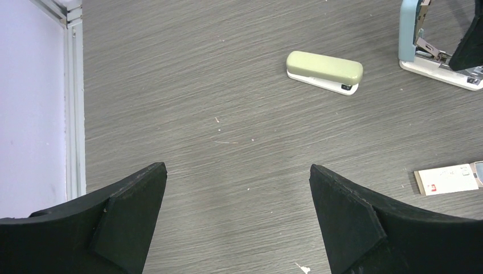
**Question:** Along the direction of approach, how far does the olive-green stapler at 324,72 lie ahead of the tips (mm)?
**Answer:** 198 mm

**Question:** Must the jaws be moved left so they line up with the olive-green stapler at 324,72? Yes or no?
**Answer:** no

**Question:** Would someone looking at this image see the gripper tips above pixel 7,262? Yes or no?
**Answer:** yes

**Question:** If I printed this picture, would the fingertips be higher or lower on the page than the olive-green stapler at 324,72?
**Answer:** lower

